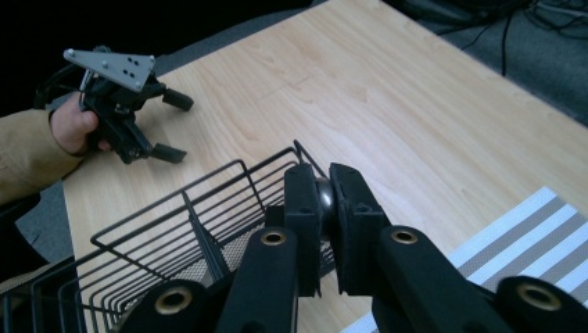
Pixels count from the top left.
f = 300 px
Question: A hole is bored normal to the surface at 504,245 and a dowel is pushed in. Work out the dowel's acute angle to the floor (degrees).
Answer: 90

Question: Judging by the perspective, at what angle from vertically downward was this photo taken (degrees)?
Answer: 33

